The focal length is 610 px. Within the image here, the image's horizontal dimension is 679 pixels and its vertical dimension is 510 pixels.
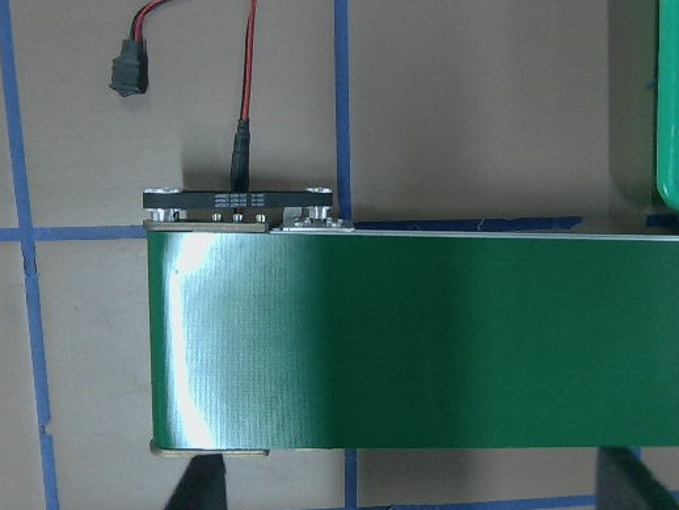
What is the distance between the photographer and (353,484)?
1.655 ft

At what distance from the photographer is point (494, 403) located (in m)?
0.415

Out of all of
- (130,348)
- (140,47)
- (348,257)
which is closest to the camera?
(348,257)

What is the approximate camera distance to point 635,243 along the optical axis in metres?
0.399

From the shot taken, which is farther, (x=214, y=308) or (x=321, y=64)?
(x=321, y=64)

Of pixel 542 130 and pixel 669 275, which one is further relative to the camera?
pixel 542 130

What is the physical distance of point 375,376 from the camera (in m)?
0.410

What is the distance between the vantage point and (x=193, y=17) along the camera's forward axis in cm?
43.8

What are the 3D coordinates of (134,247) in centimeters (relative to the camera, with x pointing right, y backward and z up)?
(-15.5, -46.5, 0.6)

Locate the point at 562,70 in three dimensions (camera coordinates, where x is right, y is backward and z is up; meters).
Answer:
(0.168, -0.451, 0.139)

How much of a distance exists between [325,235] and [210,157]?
122 millimetres

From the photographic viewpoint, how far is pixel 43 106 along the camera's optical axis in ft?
1.465

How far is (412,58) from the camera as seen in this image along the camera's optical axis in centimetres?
44.7

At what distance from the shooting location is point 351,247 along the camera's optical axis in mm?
396

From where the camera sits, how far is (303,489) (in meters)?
0.504

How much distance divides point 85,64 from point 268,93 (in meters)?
0.132

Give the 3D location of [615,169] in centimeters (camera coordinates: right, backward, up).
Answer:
(21.4, -46.5, 6.6)

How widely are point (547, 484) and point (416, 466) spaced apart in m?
0.113

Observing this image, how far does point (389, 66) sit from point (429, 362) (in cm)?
21.7

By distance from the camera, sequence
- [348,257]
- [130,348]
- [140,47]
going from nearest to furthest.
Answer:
[348,257] → [140,47] → [130,348]

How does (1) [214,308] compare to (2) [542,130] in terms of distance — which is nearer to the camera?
(1) [214,308]

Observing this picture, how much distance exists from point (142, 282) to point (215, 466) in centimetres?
35.4

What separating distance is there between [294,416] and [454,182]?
208 millimetres
